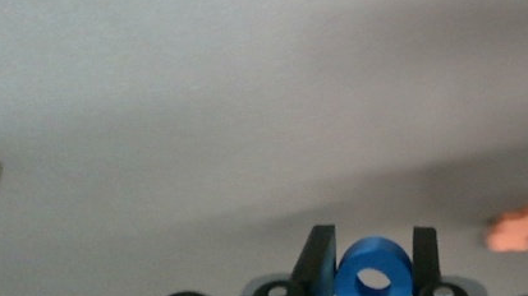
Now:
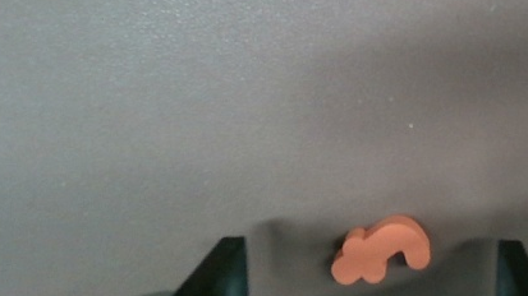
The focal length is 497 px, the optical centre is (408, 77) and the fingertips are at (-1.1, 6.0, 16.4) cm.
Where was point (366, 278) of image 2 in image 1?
[514, 249]
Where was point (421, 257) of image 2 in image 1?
out of view
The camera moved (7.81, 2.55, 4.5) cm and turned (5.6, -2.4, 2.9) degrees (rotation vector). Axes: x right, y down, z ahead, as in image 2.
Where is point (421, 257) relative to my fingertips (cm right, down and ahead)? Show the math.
Match in image 1: out of view, so can't triangulate
Depth: about 15.4 cm
Right of the camera = (x - centre x) * depth / focal length = (421 - 408) * 15.4 / 497 = 0.4 cm
Down from the camera = (y - centre y) * depth / focal length = (257 - 77) * 15.4 / 497 = 5.6 cm
Offset = (right, down, depth) - fingertips = (0.4, 5.6, 15.4) - (-1.1, 6.0, 16.4) = (1.5, -0.4, -1.0) cm
Between the fingers? yes
